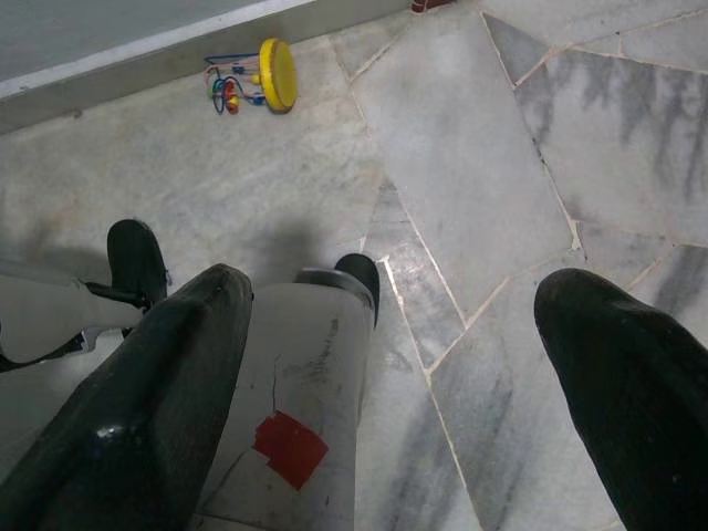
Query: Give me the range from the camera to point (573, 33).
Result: 62.9cm
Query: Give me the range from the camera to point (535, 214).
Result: 62.8cm
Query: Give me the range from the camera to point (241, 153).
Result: 63.3cm
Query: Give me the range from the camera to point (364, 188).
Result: 63.2cm
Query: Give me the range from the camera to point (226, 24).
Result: 55.1cm
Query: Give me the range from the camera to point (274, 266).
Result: 63.5cm
